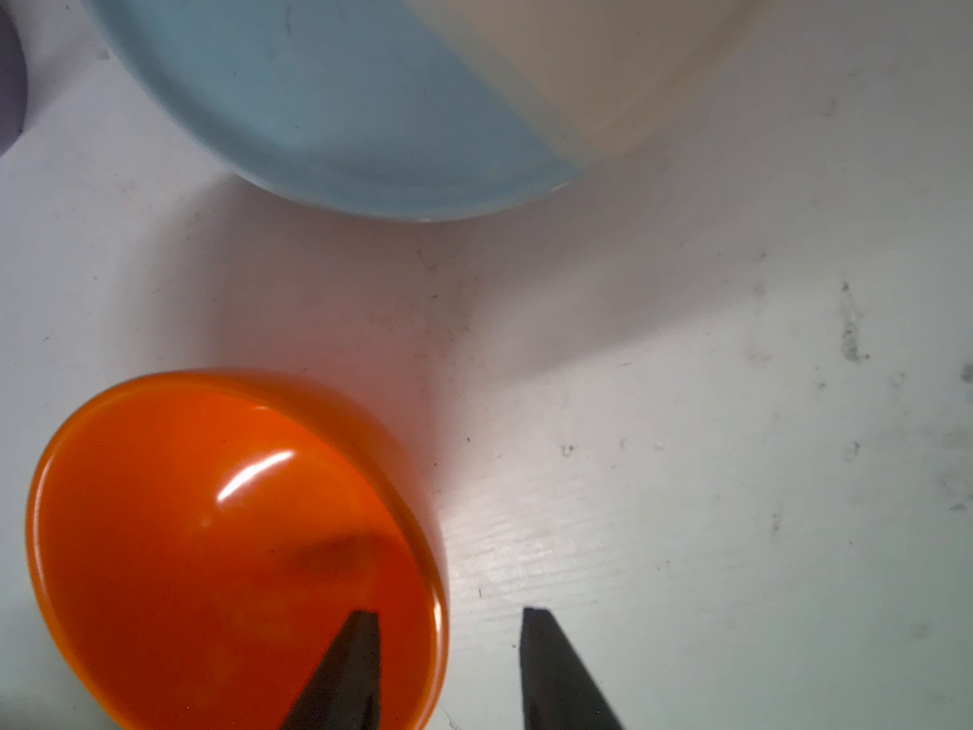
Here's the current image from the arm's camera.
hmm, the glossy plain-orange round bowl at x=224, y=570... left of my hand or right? left
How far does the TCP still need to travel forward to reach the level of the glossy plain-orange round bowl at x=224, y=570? 43 millimeters
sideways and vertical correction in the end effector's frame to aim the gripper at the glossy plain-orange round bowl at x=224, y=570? left 75 millimeters, then down 31 millimeters
